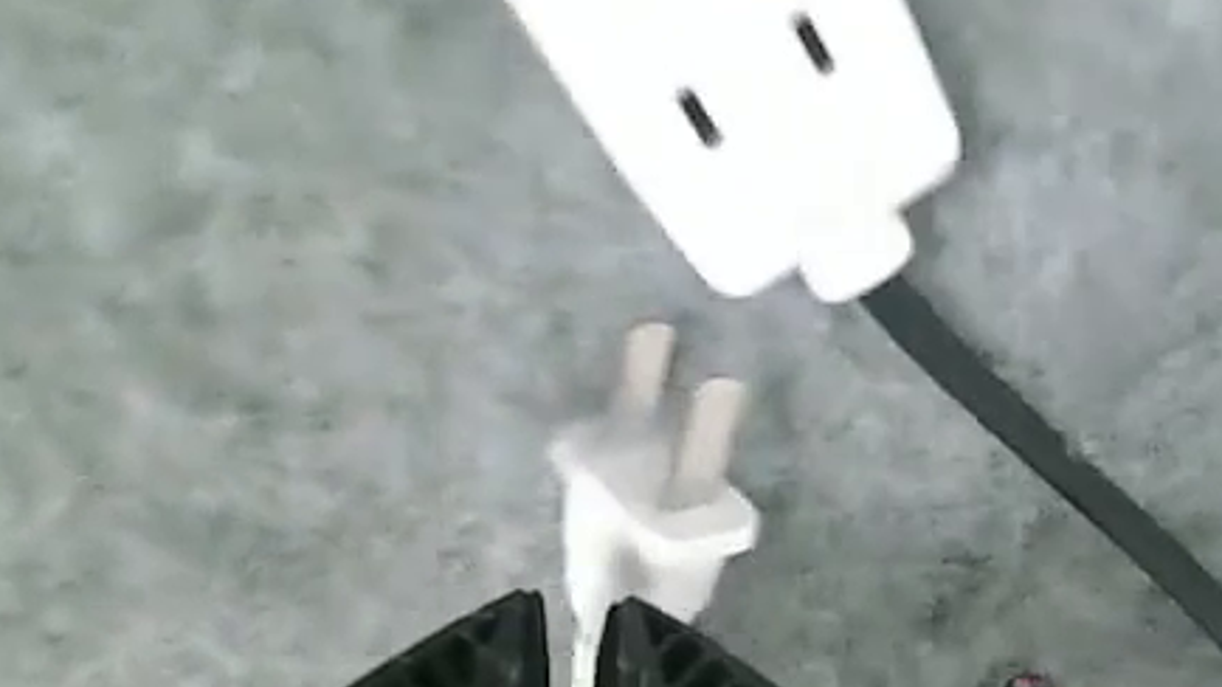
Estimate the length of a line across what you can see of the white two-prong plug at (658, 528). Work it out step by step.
Physical size ≈ 2.3 cm
Endpoints: (564, 535), (755, 521)
Apparent size = √((755 - 564)² + (535 - 521)²) = 192 px
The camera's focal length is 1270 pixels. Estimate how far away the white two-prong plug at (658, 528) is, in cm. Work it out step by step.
Depth = focal length · physical size / apparent size = 1270 · 2.3 / 192 = 15.2 cm
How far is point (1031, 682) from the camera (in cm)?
16.5
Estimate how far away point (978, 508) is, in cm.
15.6
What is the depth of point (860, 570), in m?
0.158
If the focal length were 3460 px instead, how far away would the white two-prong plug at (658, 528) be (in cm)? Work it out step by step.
Depth = focal length · physical size / apparent size = 3460 · 2.3 / 192 = 41.4 cm
